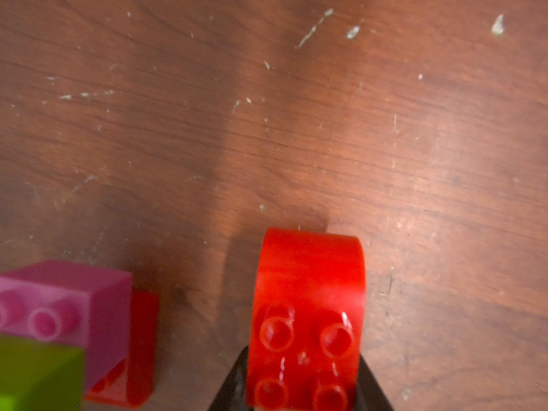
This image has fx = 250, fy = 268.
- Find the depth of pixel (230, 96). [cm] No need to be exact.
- About 11 centimeters from the camera.
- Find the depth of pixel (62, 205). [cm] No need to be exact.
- About 13 centimeters from the camera.
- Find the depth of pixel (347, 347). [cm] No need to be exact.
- About 6 centimeters from the camera.
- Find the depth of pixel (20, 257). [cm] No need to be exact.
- About 13 centimeters from the camera.
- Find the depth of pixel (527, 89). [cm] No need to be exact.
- About 9 centimeters from the camera.
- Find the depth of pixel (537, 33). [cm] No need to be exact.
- About 9 centimeters from the camera.
